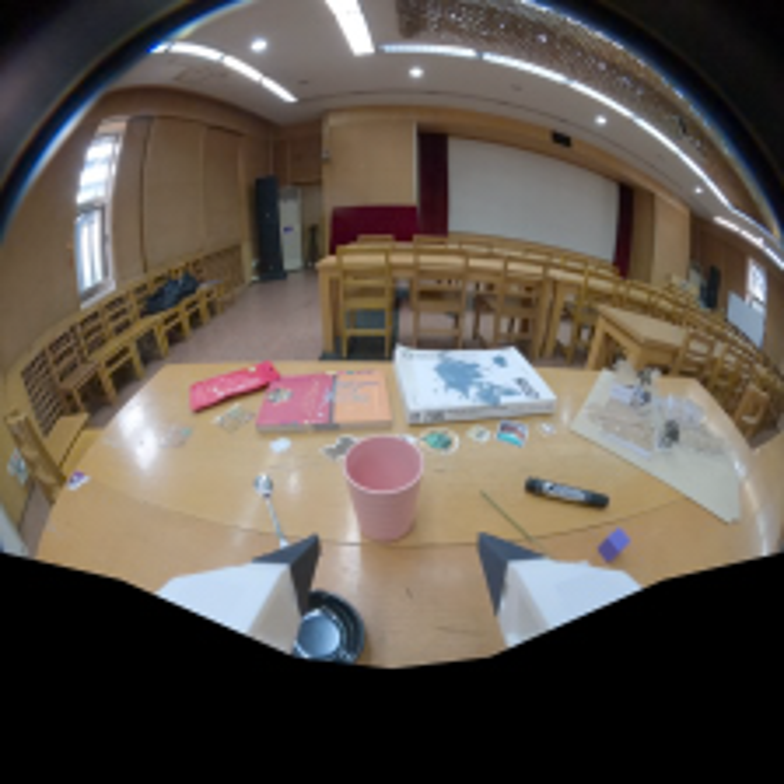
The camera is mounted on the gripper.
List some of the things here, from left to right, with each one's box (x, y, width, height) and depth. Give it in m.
1. sticker: [158, 427, 34, 21], 0.459 m
2. red packet: [189, 360, 91, 53], 0.555 m
3. metal spoon: [256, 472, 31, 78], 0.375 m
4. red and orange book: [256, 368, 136, 62], 0.539 m
5. sticker: [270, 438, 20, 17], 0.453 m
6. black round dish: [290, 592, 74, 73], 0.226 m
7. sticker: [322, 434, 35, 28], 0.465 m
8. wooden chair: [336, 245, 60, 112], 2.072 m
9. pink cup: [343, 438, 81, 104], 0.345 m
10. white book: [396, 346, 160, 78], 0.537 m
11. wooden chair: [410, 248, 59, 102], 1.998 m
12. sticker: [420, 427, 38, 28], 0.470 m
13. wooden chair: [472, 259, 74, 101], 1.965 m
14. sticker: [497, 420, 31, 28], 0.481 m
15. black marker: [525, 480, 84, 28], 0.356 m
16. purple cube: [598, 528, 32, 32], 0.256 m

